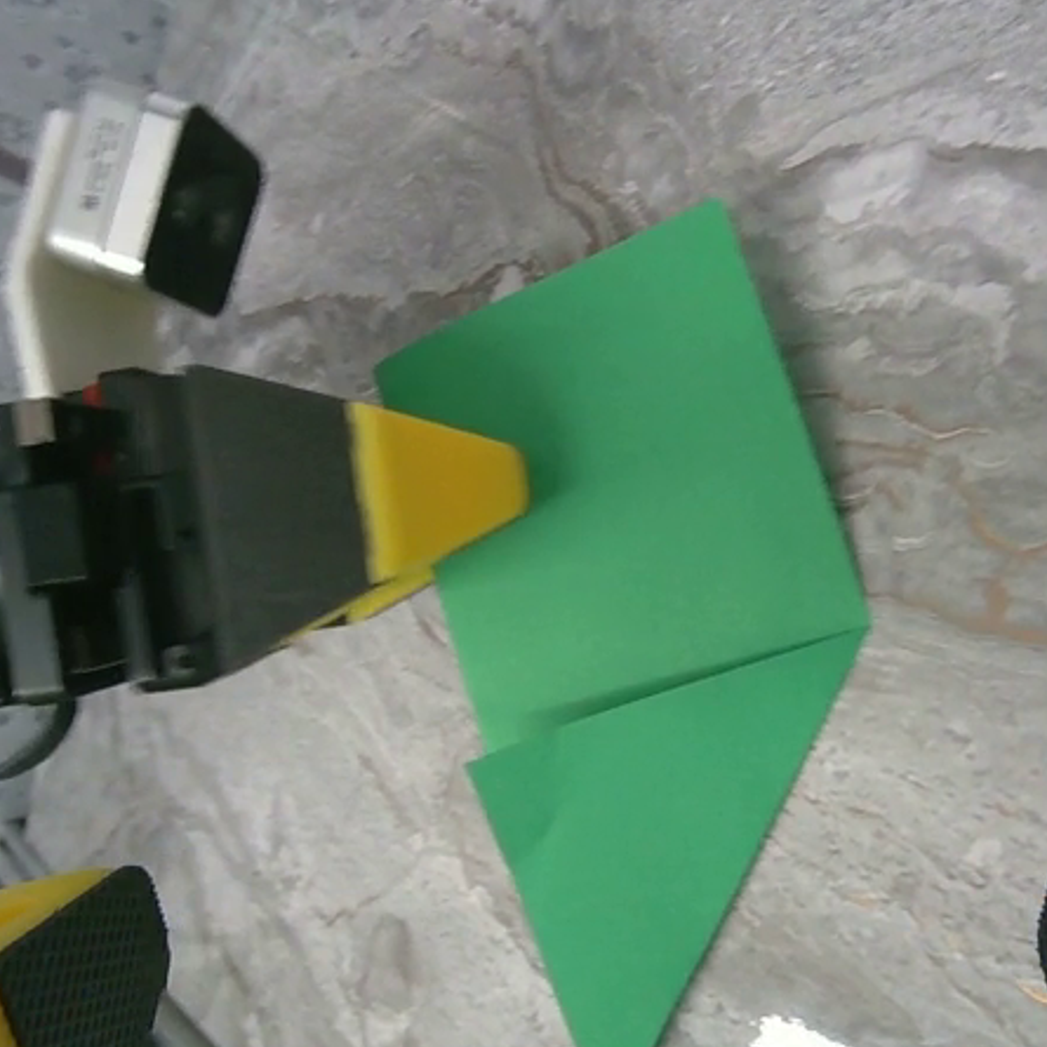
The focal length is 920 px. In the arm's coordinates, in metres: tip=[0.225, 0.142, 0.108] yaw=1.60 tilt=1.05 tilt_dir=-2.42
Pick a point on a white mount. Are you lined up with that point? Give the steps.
White mount: pixel (41, 292)
Where the gripper would land if it went straight down: (1027, 867)
Gap right in the image ≈ -0.136 m
Gap up in the image ≈ 0.121 m
Image right, in the arm's axes = (cos(yaw), sin(yaw)) = (cos(1.60), sin(1.60)) = (-0.029, 1.000)
Image up, in the arm's axes = (-sin(yaw), cos(yaw)) = (-1.000, -0.029)
Move = gap right × image right + gap up × image up = -0.136 × (-0.029, 1.000) + 0.121 × (-1.000, -0.029) = (-0.117, -0.140) m
Goal = tip + move = (0.225, 0.142) + (-0.117, -0.140) = (0.108, 0.002) m
Distance to move = √((-0.117)² + (-0.140)²) = 0.182 m
Lined up (within 0.02 m)? 0.182 ≥ 0.02, so no
